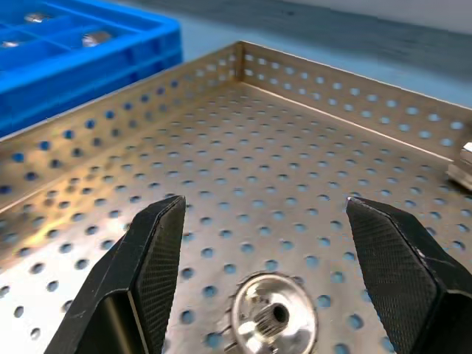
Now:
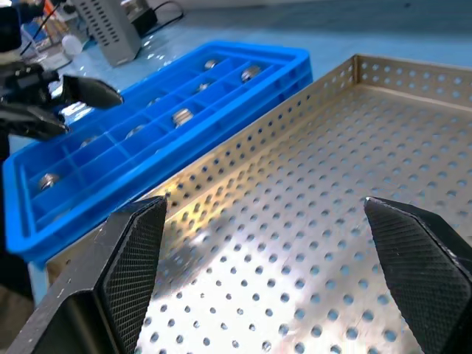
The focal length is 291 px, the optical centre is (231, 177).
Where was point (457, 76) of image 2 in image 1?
[353, 86]
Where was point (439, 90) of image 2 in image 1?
[332, 101]
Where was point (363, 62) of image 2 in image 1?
[248, 53]
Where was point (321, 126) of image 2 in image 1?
[193, 128]
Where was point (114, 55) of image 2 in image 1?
out of view
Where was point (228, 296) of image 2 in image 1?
out of view
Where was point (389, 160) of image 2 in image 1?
[283, 183]
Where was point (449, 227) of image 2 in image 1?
on the gripper
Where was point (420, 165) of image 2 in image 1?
[323, 193]
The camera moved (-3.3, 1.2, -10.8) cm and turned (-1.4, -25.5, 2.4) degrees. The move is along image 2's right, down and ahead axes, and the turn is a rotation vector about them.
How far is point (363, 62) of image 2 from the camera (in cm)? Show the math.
Match in image 1: (248, 53)
Lens distortion: small
With the camera's turn undone = (248, 53) rotated by (1.4, 25.5, -2.4) degrees = (386, 23)
Disparity in y = 23 - 62 = -39 px
Pixels from centre = 23 - 177 = -154 px
Depth = (focal length * move down - pixels from centre * move ahead) / disparity = (291 * 1.2 - (-154) * (-10.8)) / (-39) = (349.2 - 1663.2) / (-39) = -1314 / (-39) = 33.7 cm
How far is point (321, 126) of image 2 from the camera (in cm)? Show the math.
Match in image 1: (193, 128)
Lens distortion: small
With the camera's turn undone = (193, 128) rotated by (1.4, 25.5, -2.4) degrees = (324, 117)
Disparity in y = 117 - 126 = -9 px, too small to triangulate
Depth by eye ~ 32.5 cm
